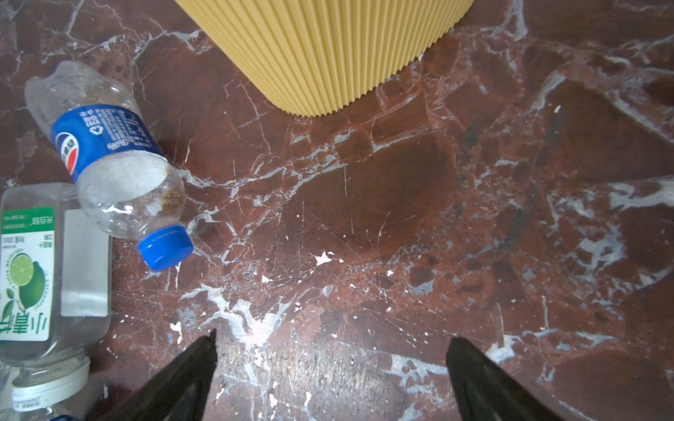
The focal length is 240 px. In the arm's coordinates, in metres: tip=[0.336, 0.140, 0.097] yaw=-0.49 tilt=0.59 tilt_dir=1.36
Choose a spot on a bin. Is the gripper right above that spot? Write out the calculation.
Bin: pixel (329, 48)
Going straight down, the gripper lands at: (346, 294)
Error right in the image ~ 0.000 m
Error up in the image ~ 0.132 m
Image right, in the arm's axes = (cos(yaw), sin(yaw)) = (cos(-0.49), sin(-0.49)) = (0.882, -0.471)
Image up, in the arm's axes = (-sin(yaw), cos(yaw)) = (0.471, 0.882)
Move = error right * image right + error up * image up = 0.000 * (0.882, -0.471) + 0.132 * (0.471, 0.882) = (0.062, 0.116) m
New position = tip + move = (0.336, 0.140) + (0.062, 0.116) = (0.398, 0.256) m
Distance to move = sqrt(0.062**2 + 0.116**2) = 0.132 m
Lined up (within 0.02 m)? 0.132 >= 0.02, so no
